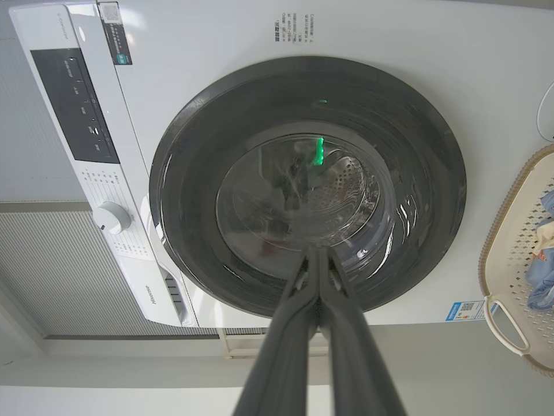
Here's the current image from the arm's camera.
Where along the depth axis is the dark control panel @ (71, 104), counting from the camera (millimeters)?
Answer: About 393 mm
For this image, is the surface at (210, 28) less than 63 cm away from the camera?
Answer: Yes
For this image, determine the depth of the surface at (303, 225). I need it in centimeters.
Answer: About 51.9 cm
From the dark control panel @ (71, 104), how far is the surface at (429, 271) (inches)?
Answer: About 23.7 in
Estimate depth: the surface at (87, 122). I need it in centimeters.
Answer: About 40.3 cm
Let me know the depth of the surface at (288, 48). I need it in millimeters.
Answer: About 338 mm
